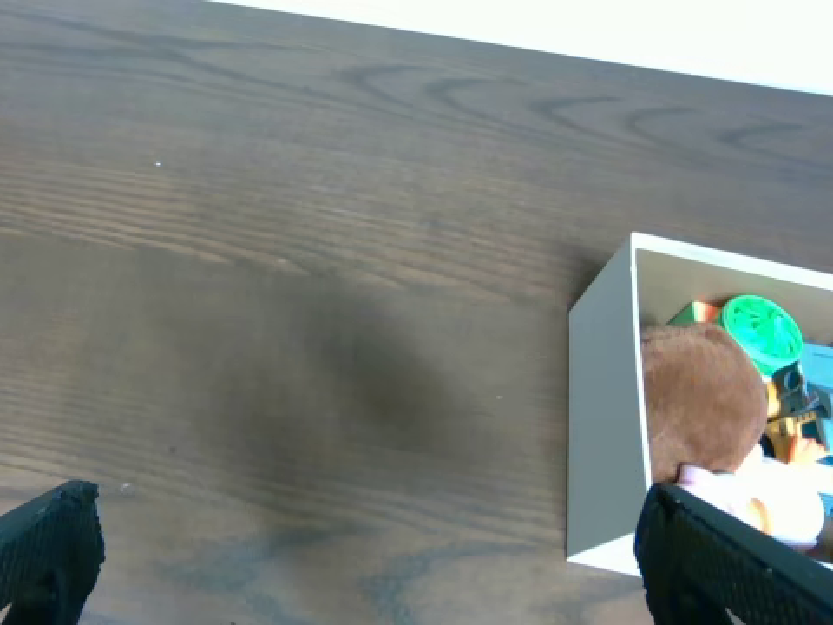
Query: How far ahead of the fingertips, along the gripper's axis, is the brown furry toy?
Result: 8 in
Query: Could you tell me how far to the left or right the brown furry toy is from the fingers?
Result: 7 in to the right
